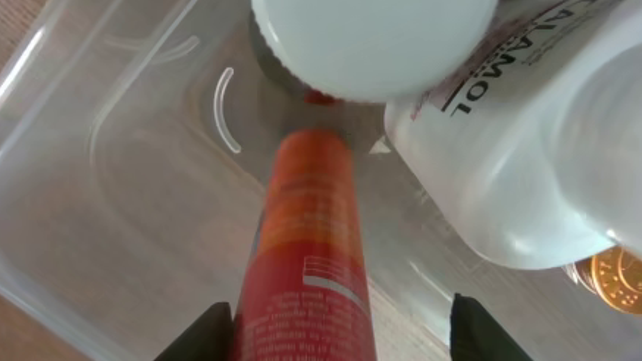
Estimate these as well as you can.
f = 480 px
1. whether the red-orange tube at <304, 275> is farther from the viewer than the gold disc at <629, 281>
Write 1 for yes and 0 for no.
0
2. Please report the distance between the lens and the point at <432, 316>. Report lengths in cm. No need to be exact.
~21 cm.
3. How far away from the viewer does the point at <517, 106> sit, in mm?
~82 mm.
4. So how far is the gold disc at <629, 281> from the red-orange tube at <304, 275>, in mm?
~101 mm.
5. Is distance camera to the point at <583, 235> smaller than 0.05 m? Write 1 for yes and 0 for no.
0
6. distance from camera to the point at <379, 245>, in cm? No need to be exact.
~19 cm.
